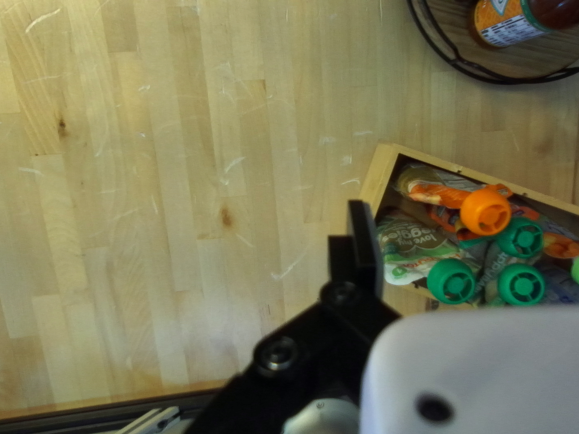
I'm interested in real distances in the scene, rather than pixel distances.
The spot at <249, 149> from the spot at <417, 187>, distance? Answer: I get 6.8 inches.
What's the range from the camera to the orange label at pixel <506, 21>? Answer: It's about 12.5 inches away.
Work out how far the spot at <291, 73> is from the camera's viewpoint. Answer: Maybe 16.2 inches.
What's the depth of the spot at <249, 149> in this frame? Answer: About 16.8 inches from the camera.
